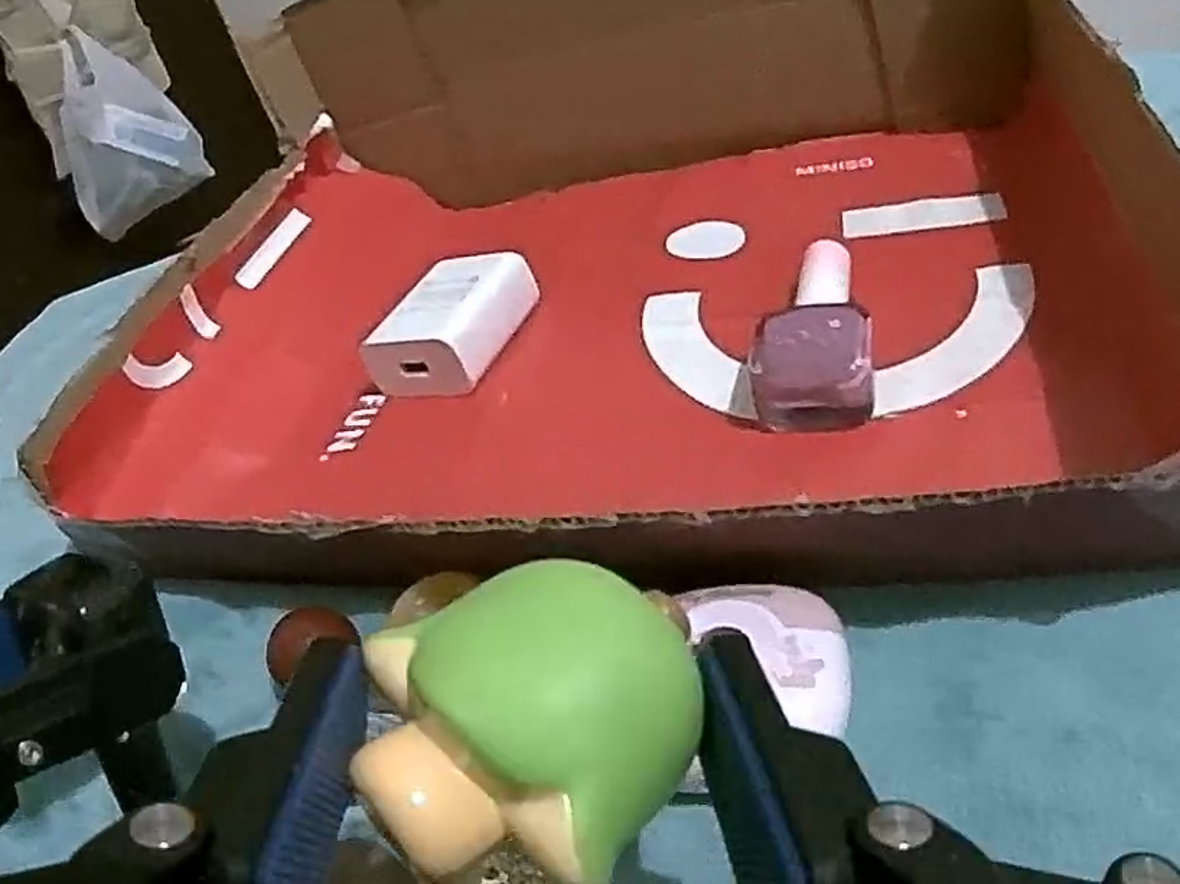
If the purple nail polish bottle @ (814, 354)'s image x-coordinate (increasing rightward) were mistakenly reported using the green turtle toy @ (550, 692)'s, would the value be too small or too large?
too small
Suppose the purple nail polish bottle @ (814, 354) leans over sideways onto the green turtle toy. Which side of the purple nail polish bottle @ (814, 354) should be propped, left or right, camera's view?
left
